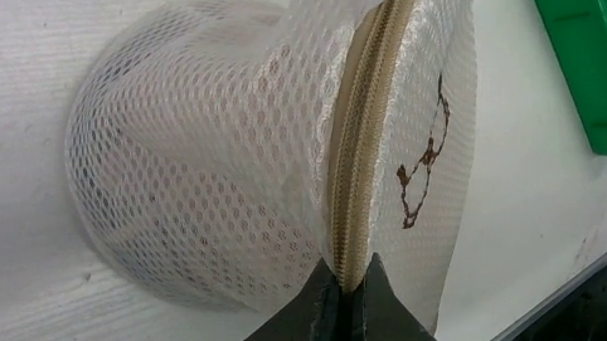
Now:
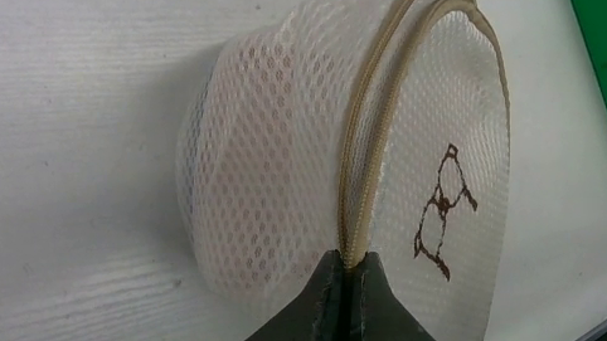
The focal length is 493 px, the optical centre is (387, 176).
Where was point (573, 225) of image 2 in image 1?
[531, 187]
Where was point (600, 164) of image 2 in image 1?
[556, 122]
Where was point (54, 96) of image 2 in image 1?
out of view
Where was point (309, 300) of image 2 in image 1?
on the gripper
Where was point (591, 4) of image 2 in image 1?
out of view
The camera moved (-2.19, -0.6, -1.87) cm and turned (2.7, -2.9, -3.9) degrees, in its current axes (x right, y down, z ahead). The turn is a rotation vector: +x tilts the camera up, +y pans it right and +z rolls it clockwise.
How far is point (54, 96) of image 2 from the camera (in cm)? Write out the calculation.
Match in image 1: out of view, so can't triangulate
Estimated depth ≈ 20.3 cm
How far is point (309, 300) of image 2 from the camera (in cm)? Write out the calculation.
Match in image 1: it moves with the camera, so can't triangulate
Estimated depth ≈ 10.2 cm
